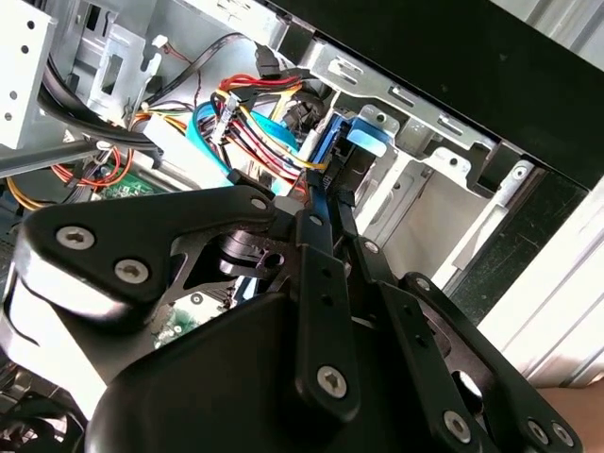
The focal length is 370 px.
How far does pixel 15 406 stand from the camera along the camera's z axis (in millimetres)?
334

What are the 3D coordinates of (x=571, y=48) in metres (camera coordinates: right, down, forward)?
(0.210, -0.137, 0.287)

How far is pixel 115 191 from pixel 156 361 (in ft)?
1.022

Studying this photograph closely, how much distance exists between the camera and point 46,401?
1.144 feet

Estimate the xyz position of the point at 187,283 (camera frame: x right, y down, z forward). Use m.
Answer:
(-0.031, 0.016, 0.102)

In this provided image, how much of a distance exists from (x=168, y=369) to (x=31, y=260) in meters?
0.031

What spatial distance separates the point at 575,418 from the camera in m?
0.352

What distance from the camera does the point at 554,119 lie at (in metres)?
0.138

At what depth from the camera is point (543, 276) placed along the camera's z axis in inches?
13.67

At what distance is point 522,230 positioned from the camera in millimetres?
152

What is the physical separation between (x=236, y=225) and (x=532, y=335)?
0.377 m

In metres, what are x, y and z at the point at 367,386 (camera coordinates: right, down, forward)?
(0.014, 0.033, 0.075)

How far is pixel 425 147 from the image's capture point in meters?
0.167

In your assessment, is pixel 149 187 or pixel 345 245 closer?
pixel 345 245

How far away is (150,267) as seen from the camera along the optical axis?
73 millimetres

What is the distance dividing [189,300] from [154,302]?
311 mm

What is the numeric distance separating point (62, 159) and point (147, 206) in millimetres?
223

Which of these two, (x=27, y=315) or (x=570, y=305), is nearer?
(x=27, y=315)

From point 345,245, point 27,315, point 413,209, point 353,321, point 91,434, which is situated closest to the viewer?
point 91,434

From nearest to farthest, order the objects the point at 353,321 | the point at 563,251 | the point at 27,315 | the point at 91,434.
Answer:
the point at 91,434 → the point at 27,315 → the point at 353,321 → the point at 563,251

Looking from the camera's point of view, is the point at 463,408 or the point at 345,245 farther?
the point at 345,245

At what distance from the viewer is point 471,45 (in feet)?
0.434

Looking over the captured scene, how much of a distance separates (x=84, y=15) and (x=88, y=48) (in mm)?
24
